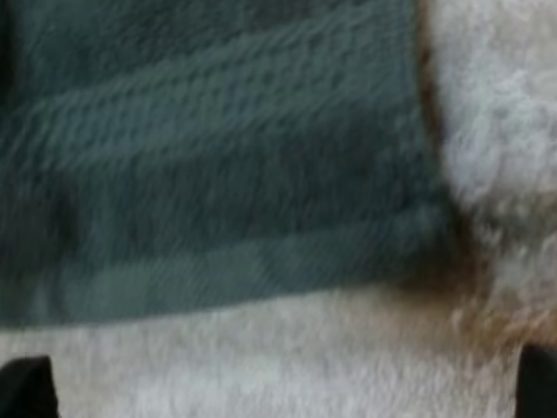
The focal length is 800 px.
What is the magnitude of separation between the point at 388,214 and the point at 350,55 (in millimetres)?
43

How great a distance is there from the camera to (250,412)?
0.769 ft

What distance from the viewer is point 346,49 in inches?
8.35

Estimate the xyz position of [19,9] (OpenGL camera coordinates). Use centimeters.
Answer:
(-8.6, 6.6, -26.4)

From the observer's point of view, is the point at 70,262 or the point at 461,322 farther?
the point at 70,262

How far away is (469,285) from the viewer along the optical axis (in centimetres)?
20.1

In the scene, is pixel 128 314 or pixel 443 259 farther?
pixel 128 314

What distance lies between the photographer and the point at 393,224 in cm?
20.8

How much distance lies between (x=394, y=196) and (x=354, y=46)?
0.134ft

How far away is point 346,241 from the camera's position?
21.5 cm

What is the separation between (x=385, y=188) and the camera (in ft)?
0.685

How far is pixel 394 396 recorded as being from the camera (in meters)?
0.212

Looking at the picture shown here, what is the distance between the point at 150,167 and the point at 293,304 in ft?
0.198

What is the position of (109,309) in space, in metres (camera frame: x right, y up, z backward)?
(-0.054, -0.032, -0.255)

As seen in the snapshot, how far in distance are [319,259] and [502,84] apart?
0.213 feet

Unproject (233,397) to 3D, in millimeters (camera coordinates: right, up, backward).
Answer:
(-13, -56, -237)

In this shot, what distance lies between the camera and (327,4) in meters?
0.214

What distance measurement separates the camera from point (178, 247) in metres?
0.238

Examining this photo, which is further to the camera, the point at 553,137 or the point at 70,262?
the point at 70,262

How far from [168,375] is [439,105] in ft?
0.383

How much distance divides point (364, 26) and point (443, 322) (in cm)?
7.9
